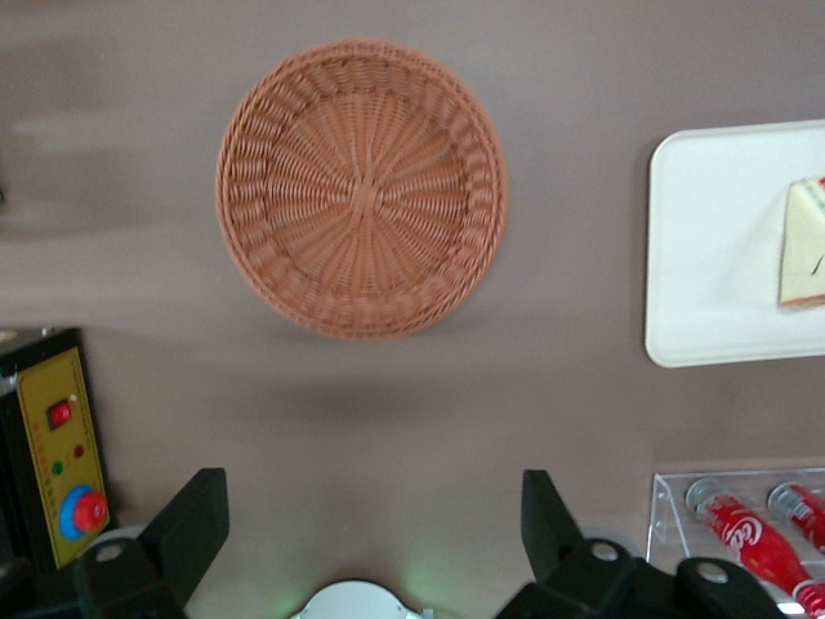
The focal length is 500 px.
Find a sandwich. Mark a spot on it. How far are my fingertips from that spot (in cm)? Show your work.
Where the fingertips would meet: pixel (378, 476), depth ≈ 16.3 cm
Sandwich: pixel (802, 246), depth ≈ 54.7 cm
Ahead = object depth - fingertip depth = 54.7 - 16.3 = 38.4 cm
Right of the fingertips ≈ 43.7 cm
Down from the fingertips ≈ -12.9 cm
Distance = √(ahead² + right² + down²) = √(38.4² + 43.7² + (-12.9)²) = 59.6 cm
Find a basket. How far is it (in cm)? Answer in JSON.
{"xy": [362, 188], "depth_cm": 53.8}
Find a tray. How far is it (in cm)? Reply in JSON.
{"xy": [709, 258], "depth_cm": 57.1}
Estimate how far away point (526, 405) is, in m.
0.610
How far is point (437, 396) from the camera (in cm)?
60.6
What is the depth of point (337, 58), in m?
0.468
